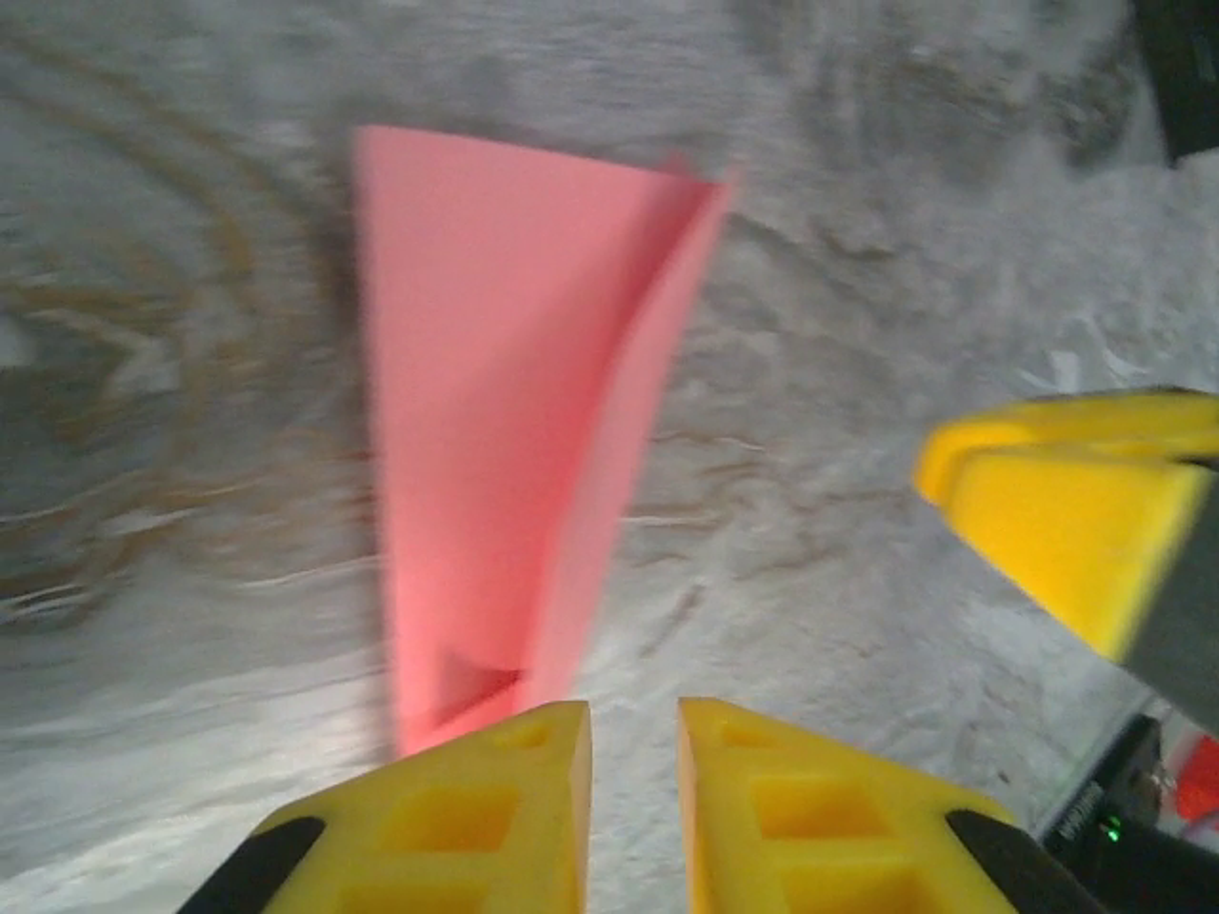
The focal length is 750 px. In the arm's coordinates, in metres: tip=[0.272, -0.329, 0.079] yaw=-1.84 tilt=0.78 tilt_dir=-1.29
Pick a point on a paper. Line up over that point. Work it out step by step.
Paper: at (530, 280)
Spot straight below the gripper: (418, 629)
Gap right in the picture ≈ 0.025 m
Gap up in the picture ≈ 0.067 m
Picture right, in the arm's axes = (cos(yaw), sin(yaw)) = (cos(-1.84), sin(-1.84)) = (-0.266, -0.964)
Picture up, in the arm's axes = (-sin(yaw), cos(yaw)) = (0.964, -0.266)
Move = gap right · picture right + gap up · picture up = 0.025 · (-0.266, -0.964) + 0.067 · (0.964, -0.266) = (0.058, -0.042) m
New position = tip + move = (0.272, -0.329) + (0.058, -0.042) = (0.330, -0.371) m
Distance to move = √(0.058² + (-0.042)²) = 0.072 m
Lined up before the move (within 0.02 m)? 0.072 ≥ 0.02, so no
